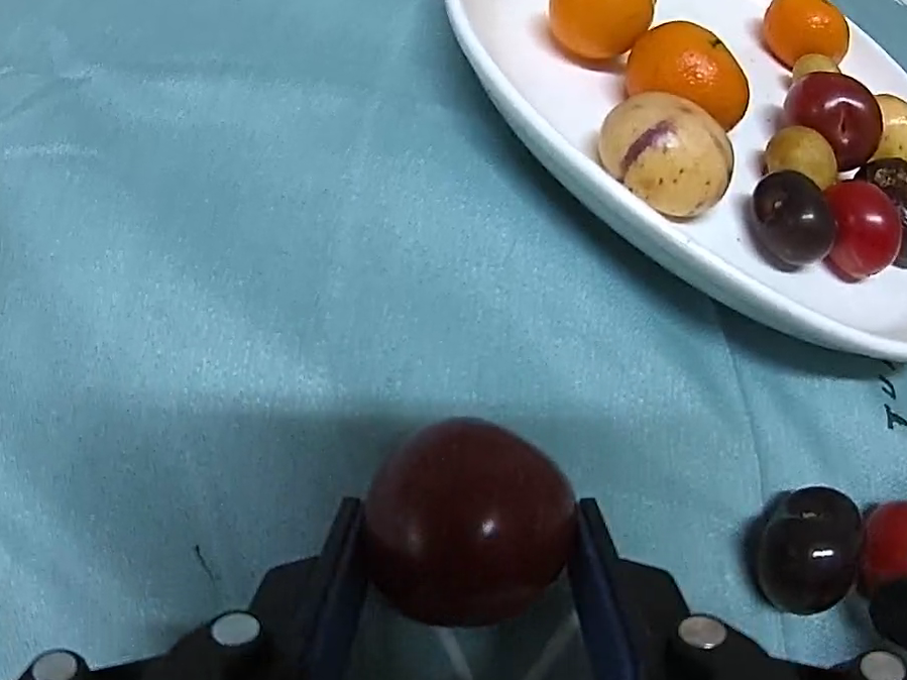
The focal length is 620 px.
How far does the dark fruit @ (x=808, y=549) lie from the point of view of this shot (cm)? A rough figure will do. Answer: 12 centimetres
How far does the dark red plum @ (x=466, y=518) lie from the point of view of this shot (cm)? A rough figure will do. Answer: 10 centimetres
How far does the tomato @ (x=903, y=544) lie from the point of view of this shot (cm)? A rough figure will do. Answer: 13 centimetres
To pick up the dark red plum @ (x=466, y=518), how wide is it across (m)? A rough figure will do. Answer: 0.04 metres
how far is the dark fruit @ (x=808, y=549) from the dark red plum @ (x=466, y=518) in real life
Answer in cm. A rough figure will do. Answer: 8 centimetres
